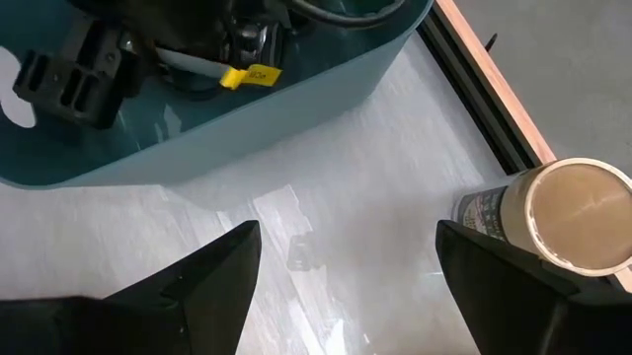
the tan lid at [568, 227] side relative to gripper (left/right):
Right
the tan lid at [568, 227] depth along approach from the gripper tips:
5 cm
